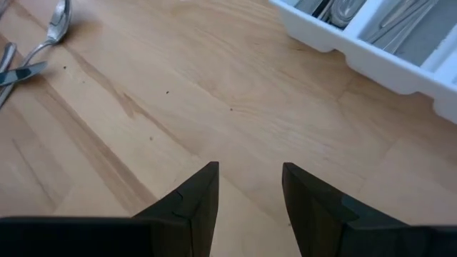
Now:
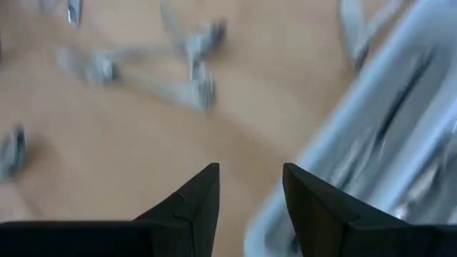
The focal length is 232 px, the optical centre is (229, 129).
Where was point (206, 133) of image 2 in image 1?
out of view
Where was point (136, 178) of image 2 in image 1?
[169, 21]
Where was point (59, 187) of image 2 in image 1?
[104, 42]
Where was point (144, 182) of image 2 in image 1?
[177, 22]
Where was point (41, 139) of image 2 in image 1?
[85, 11]
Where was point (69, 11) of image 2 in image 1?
out of view
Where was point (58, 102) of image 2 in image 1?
out of view
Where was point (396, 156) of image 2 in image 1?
out of view
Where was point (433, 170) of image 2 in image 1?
out of view
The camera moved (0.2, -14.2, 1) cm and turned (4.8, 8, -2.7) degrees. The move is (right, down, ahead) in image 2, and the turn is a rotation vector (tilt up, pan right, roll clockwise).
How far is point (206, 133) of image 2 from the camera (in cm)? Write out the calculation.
In image 1: out of view, so can't triangulate
Depth by eye ≈ 23.1 cm
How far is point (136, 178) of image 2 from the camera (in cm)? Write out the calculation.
In image 1: (169, 21)
Lens distortion: small
With the camera's turn undone = (169, 21) rotated by (-4.8, -8, 2.7) degrees = (141, 36)
Parallax in y = 36 - 178 = -142 px
Pixels from centre = 36 - 129 = -93 px
Depth = (focal length · move down - pixels from centre · move ahead) / parallax = (232 · (-14.2) - (-93) · 1) / (-142) = (-3294.4 - (-93)) / (-142) = -3201.4 / (-142) = 22.5 cm
